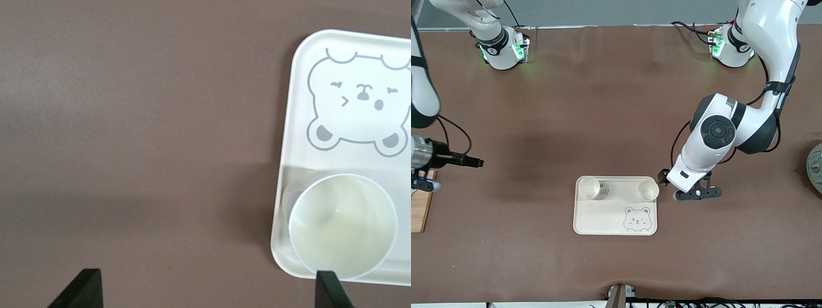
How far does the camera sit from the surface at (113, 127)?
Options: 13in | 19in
13in
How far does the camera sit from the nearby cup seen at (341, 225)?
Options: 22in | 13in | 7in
13in
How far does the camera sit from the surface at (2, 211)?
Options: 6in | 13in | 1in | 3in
13in
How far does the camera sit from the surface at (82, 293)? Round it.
5in
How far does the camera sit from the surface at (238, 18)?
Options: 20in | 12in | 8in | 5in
12in
